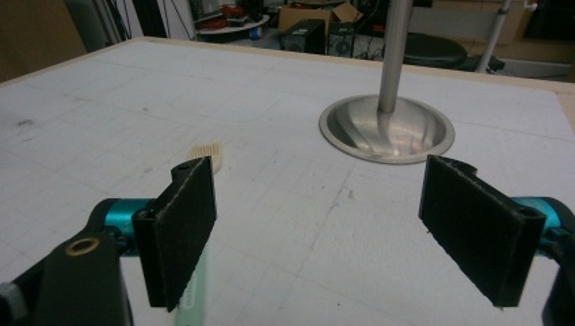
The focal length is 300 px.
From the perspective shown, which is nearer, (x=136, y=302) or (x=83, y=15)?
(x=136, y=302)

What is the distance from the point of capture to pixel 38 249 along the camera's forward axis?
8.88 inches

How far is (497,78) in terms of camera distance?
1.405ft

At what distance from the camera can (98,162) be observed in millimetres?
312

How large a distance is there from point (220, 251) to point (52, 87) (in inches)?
18.81

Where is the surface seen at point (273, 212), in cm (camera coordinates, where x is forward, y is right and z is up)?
(24.3, -1.2, -4.1)

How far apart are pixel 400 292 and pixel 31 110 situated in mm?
522

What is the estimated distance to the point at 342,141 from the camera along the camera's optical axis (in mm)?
311

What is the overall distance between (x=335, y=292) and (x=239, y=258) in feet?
0.23

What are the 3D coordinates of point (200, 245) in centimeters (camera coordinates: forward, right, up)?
(8.5, -2.5, -2.4)

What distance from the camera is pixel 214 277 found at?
20.0cm

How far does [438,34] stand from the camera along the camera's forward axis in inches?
71.09

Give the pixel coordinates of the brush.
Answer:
[216, 155]

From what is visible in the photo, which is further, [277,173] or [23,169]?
[23,169]

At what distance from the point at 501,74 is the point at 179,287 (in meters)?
2.40

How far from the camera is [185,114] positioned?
1.266ft

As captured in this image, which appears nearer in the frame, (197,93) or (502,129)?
(502,129)

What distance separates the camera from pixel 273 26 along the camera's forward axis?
10.697 feet
